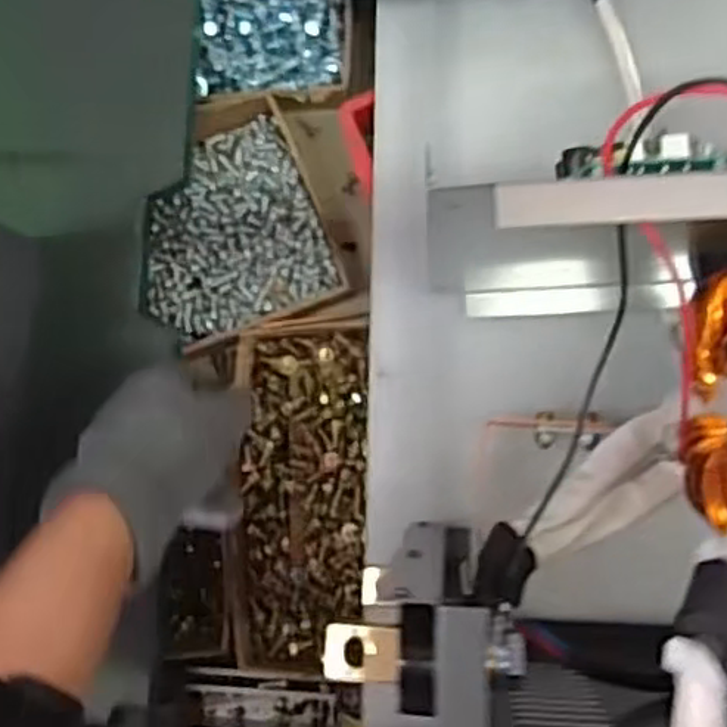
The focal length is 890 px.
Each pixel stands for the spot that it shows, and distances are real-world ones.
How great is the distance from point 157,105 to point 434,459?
273mm

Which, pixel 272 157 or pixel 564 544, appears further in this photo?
pixel 272 157

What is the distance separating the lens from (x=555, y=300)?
1.633ft

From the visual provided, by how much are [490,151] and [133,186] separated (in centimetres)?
21.7

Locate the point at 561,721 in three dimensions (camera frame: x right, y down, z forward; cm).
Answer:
(7.8, 14.2, 37.3)

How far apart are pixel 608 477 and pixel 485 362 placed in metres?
0.113

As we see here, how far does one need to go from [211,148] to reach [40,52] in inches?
4.91

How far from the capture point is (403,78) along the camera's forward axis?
0.534 meters

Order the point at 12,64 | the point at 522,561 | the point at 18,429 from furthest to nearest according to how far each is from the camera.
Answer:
the point at 12,64 > the point at 18,429 > the point at 522,561

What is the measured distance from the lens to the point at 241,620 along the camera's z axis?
56.0cm

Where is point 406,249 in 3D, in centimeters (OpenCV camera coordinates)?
(2.5, -6.7, 52.2)

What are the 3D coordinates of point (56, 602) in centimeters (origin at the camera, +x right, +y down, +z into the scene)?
(-11.4, 8.8, 33.7)

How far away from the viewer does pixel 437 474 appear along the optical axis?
0.519 meters

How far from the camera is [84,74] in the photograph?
1.789 ft

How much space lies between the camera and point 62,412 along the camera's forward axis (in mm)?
507

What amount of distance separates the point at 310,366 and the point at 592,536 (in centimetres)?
22.9

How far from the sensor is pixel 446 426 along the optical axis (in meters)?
0.520

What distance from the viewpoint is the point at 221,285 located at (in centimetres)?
60.0

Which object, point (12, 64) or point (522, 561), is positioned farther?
point (12, 64)

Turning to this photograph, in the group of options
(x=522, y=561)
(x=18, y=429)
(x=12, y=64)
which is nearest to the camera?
(x=522, y=561)

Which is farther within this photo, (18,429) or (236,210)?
(236,210)

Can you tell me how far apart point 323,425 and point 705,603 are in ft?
1.171

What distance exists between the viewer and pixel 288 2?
58.9 centimetres
